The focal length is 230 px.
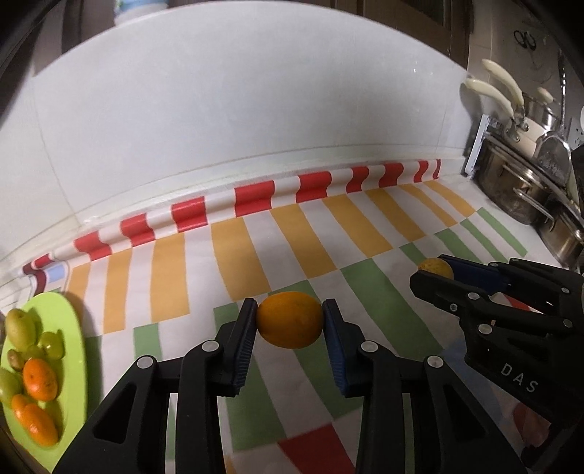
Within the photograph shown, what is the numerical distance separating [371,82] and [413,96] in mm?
91

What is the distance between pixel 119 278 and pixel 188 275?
8.5 centimetres

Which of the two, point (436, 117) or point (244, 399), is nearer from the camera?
point (244, 399)

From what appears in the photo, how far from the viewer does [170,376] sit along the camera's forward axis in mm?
63

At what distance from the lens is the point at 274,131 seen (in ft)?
0.732

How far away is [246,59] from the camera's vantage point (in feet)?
0.512

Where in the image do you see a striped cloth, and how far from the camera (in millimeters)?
[329,237], 233 millimeters

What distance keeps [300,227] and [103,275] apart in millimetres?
234

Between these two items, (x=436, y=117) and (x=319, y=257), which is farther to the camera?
(x=436, y=117)

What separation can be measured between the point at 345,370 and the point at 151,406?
0.067 metres

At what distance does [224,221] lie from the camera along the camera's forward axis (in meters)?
0.247

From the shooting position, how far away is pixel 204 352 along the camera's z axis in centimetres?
7.2

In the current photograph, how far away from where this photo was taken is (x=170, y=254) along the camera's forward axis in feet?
0.696

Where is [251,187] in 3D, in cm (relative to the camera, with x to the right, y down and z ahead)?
(-4.1, -6.5, 23.3)

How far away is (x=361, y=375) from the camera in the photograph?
6.7 centimetres

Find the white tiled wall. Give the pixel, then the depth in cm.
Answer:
(237, 109), 19.1 cm

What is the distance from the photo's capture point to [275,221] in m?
0.248

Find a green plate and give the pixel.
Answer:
(69, 328)

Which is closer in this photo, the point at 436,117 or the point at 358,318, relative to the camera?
the point at 358,318

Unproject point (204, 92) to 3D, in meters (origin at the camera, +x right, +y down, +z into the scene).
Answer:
(-0.081, -0.149, 0.165)
